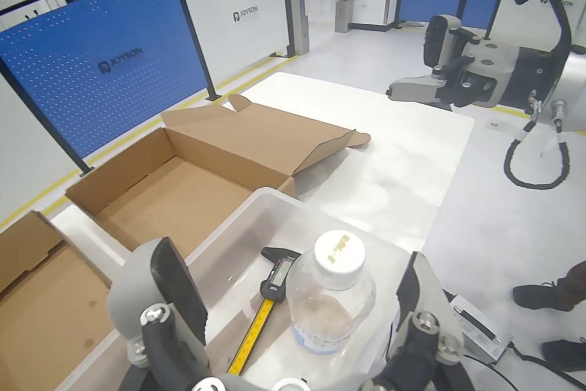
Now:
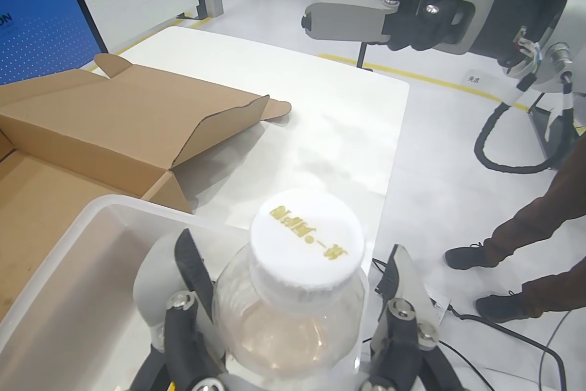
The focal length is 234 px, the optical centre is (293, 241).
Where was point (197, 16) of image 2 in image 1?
[286, 55]
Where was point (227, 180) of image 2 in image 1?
[318, 187]
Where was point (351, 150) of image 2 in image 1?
[416, 172]
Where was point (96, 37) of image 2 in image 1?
[205, 71]
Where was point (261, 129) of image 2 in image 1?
[345, 153]
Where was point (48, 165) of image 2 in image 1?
[200, 167]
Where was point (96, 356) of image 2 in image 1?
[233, 281]
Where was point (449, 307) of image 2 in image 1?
[510, 344]
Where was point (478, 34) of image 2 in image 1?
[501, 96]
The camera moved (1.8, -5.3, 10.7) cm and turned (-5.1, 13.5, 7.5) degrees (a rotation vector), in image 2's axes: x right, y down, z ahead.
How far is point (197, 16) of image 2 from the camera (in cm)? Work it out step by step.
In image 1: (286, 55)
Lens distortion: too large to triangulate
Depth: about 255.5 cm
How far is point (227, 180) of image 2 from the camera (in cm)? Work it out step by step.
In image 1: (318, 187)
Lens distortion: small
Without the rotation = (318, 187) rotated by (5.1, -13.5, -7.5) degrees = (254, 165)
Disparity in x = 254 - 227 = 27 px
Pixels from centre = 254 - 293 = -39 px
Depth = (focal length * move right - pixels from centre * move ahead) / disparity = (234 * 1.8 - (-39) * 10.7) / 27 = (421.2 - (-417.3)) / 27 = 838.5 / 27 = 31.1 cm
